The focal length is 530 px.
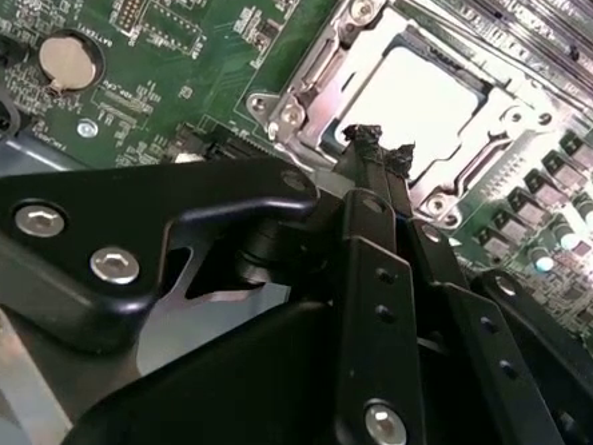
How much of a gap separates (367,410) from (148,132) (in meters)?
0.173

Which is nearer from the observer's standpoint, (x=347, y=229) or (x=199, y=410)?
(x=199, y=410)

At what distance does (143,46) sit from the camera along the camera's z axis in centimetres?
19.3

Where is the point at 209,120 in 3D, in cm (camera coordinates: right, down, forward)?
(-3.4, -4.0, 20.8)

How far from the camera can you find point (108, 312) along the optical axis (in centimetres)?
7.0

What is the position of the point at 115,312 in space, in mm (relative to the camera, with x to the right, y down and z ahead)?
(-23, 11, 70)

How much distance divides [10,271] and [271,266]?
5.2 centimetres

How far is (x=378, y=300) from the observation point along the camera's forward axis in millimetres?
85

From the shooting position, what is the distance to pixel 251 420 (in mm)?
65

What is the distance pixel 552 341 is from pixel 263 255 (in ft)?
0.197

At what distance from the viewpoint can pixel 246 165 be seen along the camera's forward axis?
0.110 meters

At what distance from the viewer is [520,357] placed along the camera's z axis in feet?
0.283

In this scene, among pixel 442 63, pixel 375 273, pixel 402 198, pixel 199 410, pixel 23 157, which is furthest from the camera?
pixel 23 157

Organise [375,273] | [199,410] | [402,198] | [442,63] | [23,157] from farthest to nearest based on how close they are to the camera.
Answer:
[23,157]
[442,63]
[402,198]
[375,273]
[199,410]

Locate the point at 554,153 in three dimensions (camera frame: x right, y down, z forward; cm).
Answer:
(10.3, -2.8, 20.3)

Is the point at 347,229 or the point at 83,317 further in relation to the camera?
the point at 347,229

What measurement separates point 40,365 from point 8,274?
0.49 inches

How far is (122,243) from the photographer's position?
78 mm

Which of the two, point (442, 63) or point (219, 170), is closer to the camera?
point (219, 170)

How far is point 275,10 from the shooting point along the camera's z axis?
18.2 cm

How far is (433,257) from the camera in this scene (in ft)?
0.370

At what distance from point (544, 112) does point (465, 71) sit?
0.119 feet

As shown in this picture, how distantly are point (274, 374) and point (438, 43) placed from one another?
14.3cm
